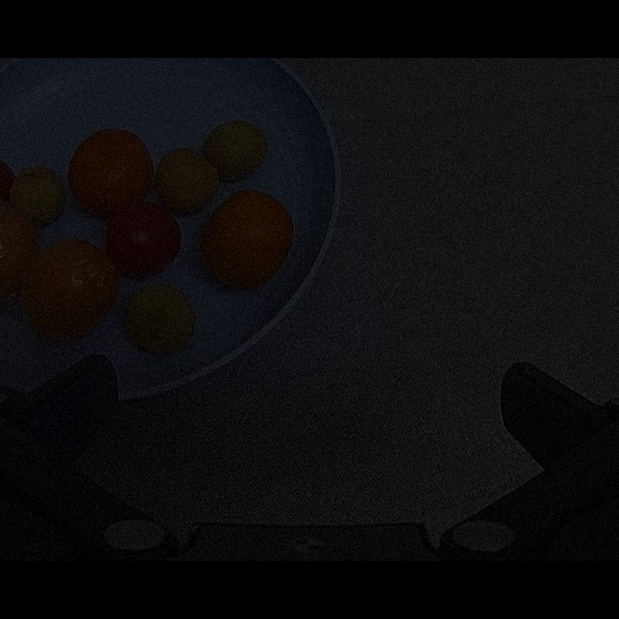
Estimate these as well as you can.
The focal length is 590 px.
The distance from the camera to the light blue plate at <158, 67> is 28 centimetres.
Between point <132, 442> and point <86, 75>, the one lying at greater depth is point <86, 75>.
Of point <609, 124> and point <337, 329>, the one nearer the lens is point <337, 329>.
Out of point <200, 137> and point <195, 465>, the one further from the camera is point <200, 137>.
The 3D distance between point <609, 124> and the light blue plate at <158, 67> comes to 26 centimetres.
